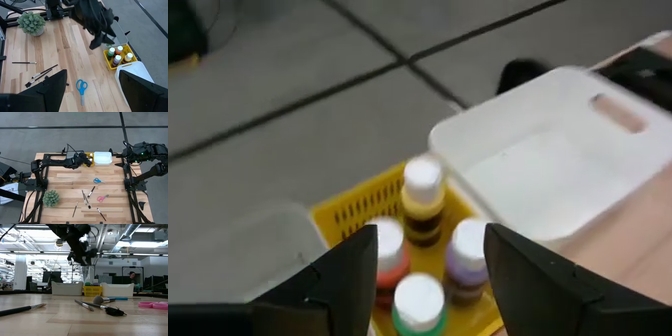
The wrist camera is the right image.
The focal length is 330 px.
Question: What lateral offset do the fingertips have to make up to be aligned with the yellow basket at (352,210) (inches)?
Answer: Looks like 2.3in left.

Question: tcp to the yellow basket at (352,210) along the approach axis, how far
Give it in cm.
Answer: The yellow basket at (352,210): 16.7cm.

